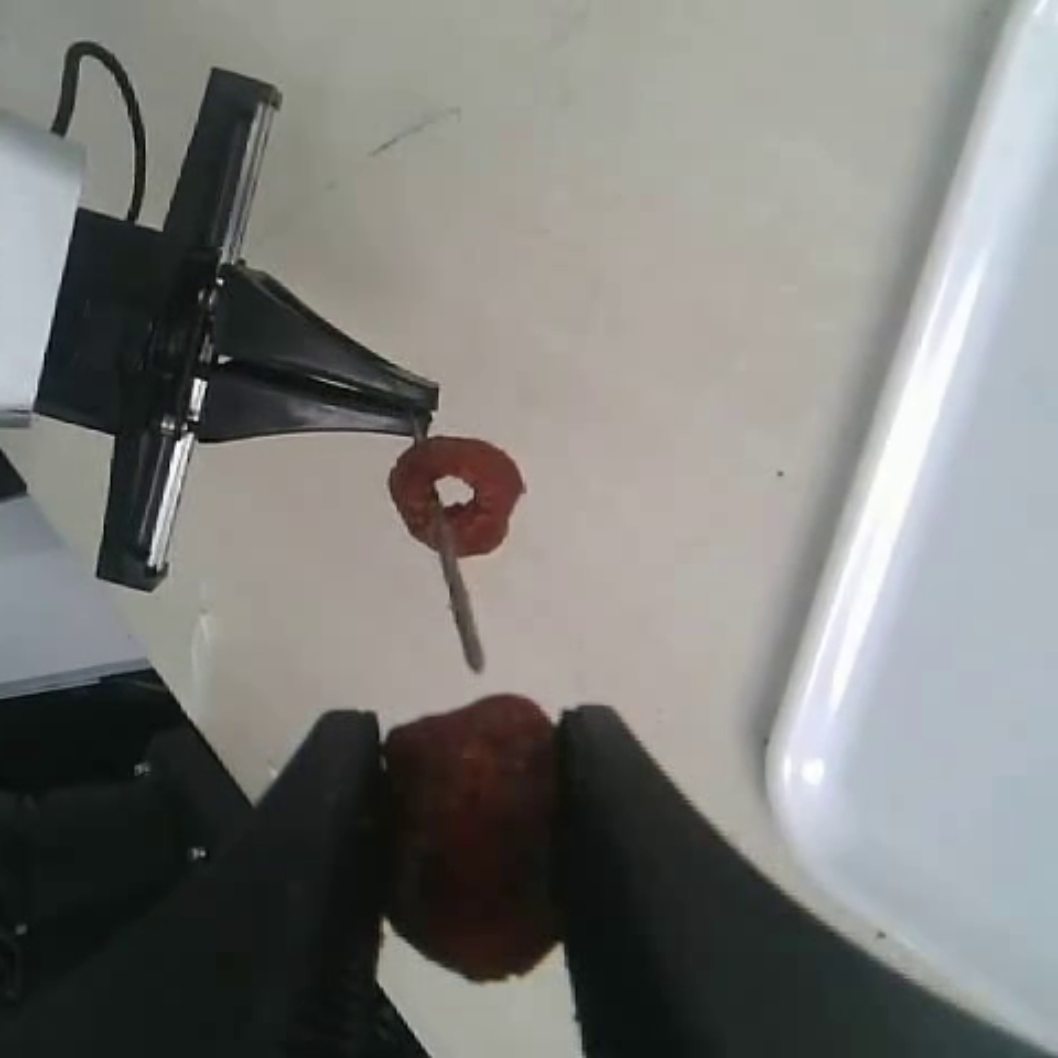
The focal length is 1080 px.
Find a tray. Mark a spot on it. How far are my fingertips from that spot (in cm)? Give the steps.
Where the fingertips would meet: pixel (473, 791), depth ≈ 12.0 cm
Tray: pixel (992, 664), depth ≈ 28.1 cm
Forward = object depth − fingertip depth = 28.1 − 12.0 = 16.1 cm
Right of the fingertips ≈ 13.5 cm
Down from the fingertips ≈ 1.2 cm
Straight-line distance = √(forward² + right² + down²) = √(16.1² + 13.5² + 1.2²) = 21.0 cm
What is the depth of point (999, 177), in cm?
27.7
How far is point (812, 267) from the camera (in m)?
0.322
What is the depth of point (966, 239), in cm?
28.3
